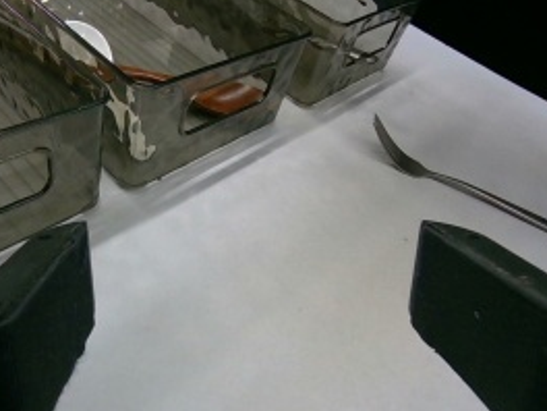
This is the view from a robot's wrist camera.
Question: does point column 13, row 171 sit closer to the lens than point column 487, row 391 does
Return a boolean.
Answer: false

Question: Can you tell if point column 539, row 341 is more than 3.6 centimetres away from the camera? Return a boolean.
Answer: true

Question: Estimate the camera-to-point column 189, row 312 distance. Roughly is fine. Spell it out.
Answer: twenty-three centimetres

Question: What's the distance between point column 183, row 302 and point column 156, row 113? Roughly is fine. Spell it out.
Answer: ten centimetres

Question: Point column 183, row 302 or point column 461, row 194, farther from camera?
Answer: point column 461, row 194

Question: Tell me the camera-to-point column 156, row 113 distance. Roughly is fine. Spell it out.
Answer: twenty-three centimetres

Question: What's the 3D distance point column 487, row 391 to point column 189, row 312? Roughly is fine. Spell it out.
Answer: seventeen centimetres

